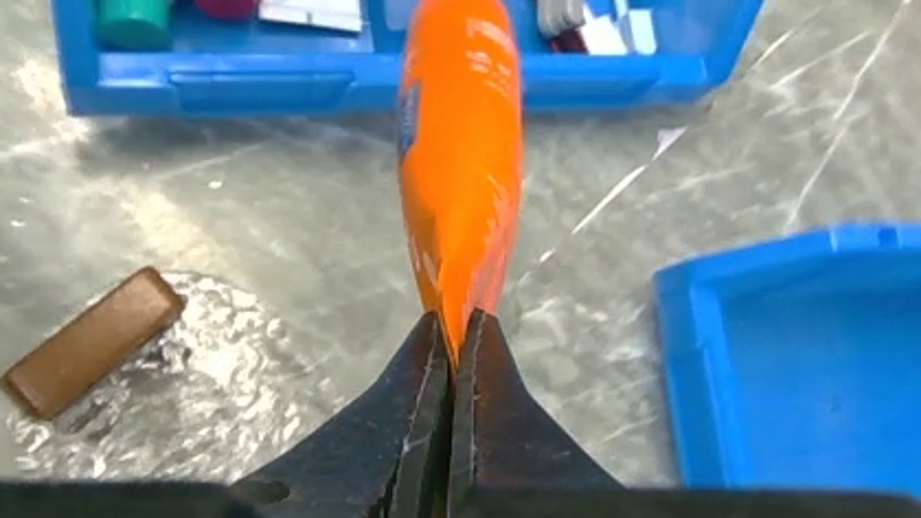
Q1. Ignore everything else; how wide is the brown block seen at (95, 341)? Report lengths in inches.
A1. 0.8 inches

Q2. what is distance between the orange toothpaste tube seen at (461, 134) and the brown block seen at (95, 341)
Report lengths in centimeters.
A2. 17.9 centimeters

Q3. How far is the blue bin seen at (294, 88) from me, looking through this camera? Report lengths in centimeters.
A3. 36.6 centimeters

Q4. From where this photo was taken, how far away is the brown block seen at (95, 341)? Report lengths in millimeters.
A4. 280 millimeters

